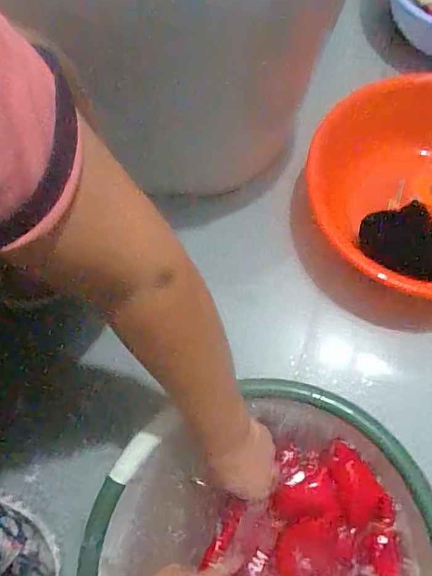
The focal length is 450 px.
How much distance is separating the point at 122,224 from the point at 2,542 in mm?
485

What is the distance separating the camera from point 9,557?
1.882 feet

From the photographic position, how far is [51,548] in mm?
593

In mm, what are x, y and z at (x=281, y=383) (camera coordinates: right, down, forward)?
(77, 106, 528)

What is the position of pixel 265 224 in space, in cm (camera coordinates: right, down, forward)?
(8.7, -11.4, 76.7)

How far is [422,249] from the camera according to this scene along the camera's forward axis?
0.637 metres

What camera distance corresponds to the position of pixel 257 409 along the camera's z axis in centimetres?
53.5

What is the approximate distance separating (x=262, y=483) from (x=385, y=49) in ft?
2.534

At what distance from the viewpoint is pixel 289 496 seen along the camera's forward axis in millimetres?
535

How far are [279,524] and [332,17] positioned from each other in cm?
61.5

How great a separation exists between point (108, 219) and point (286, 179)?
20.63 inches

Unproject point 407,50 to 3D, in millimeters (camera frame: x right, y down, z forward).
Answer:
(357, -445, 798)

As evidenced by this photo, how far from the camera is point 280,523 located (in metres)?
0.534

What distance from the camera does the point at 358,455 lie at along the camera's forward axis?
1.724ft

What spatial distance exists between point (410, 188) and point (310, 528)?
0.512 meters

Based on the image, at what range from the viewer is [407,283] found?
57.0 cm

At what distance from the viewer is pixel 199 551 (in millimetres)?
523
